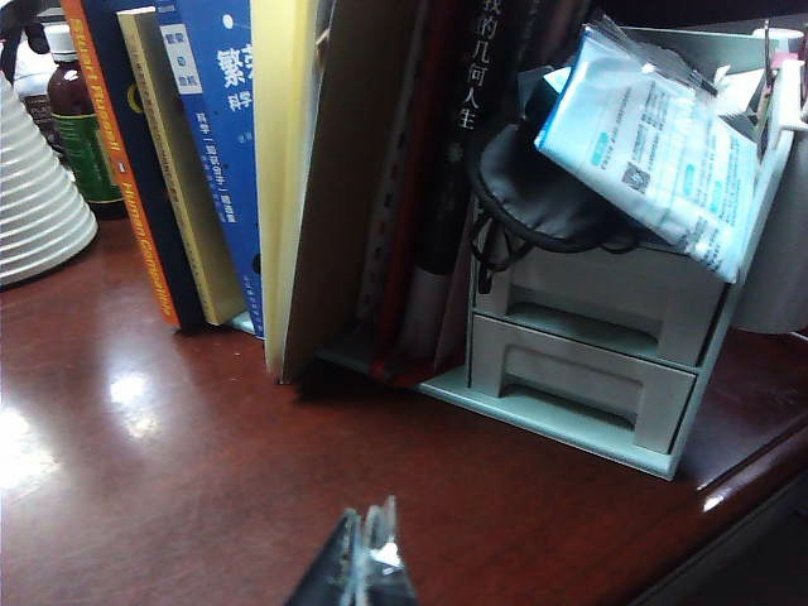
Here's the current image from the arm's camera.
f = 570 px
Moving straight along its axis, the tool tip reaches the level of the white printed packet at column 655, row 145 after 177 millimetres.
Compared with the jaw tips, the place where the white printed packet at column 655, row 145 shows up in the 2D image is higher.
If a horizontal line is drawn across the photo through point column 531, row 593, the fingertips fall above it.
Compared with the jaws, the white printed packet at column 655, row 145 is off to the right.
